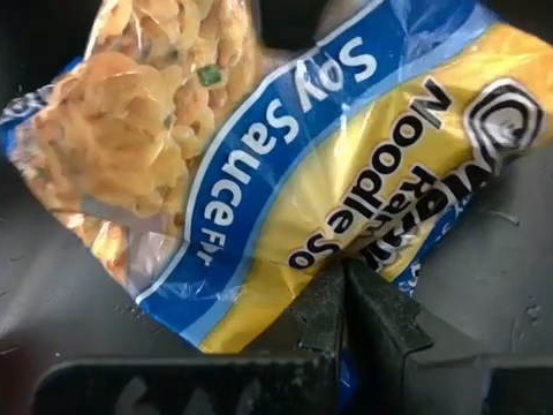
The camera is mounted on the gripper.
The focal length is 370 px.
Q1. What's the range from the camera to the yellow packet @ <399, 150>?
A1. 9.0 centimeters

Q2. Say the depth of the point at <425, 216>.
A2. 9.6 centimeters

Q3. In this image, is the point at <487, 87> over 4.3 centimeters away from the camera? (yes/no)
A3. Yes

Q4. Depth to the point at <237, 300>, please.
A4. 10.6 centimeters

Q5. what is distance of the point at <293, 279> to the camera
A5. 10.3 centimeters

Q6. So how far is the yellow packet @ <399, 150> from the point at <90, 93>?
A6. 8.2 centimeters

